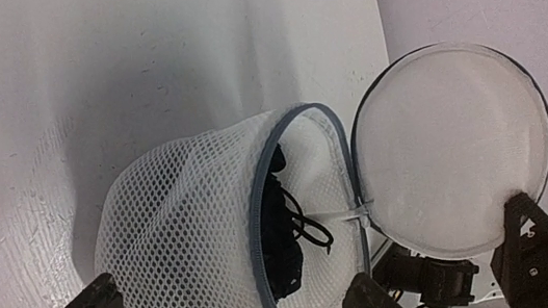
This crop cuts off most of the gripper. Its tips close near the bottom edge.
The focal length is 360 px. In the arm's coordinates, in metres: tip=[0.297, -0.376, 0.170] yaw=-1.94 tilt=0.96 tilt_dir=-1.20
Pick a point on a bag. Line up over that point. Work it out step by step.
Bag: pixel (184, 232)
Spot straight below the gripper: (56, 217)
Gap right in the image ≈ 0.028 m
Gap up in the image ≈ 0.006 m, after correcting for the viewing angle (in raw pixels, the point is below the landing spot)
Image right, in the arm's axes = (cos(yaw), sin(yaw)) = (cos(-1.94), sin(-1.94)) = (-0.361, -0.933)
Image up, in the arm's axes = (-sin(yaw), cos(yaw)) = (0.933, -0.361)
Move = gap right × image right + gap up × image up = 0.028 × (-0.361, -0.933) + 0.006 × (0.933, -0.361) = (-0.005, -0.028) m
New position = tip + move = (0.297, -0.376) + (-0.005, -0.028) = (0.292, -0.404) m
Distance to move = √((-0.005)² + (-0.028)²) = 0.028 m
Lined up before moving (within 0.02 m)? 0.028 ≥ 0.02, so no
